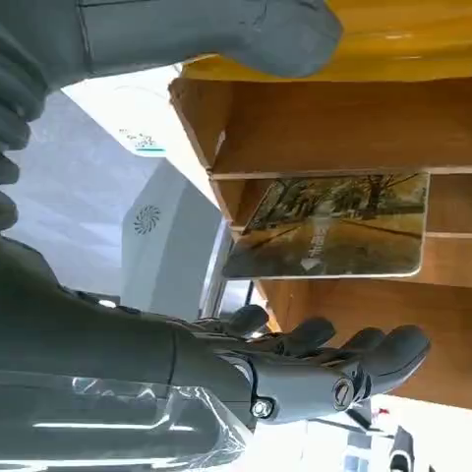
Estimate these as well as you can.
Q: What's the minimum gripper opening that fits around the card at [335, 226]?
[A] 9.6 cm [B] 4.7 cm
A: [B]
Q: What's the range from the camera to the card at [335, 226]?
[A] 10.6 cm [B] 16.8 cm [C] 6.7 cm
A: [A]
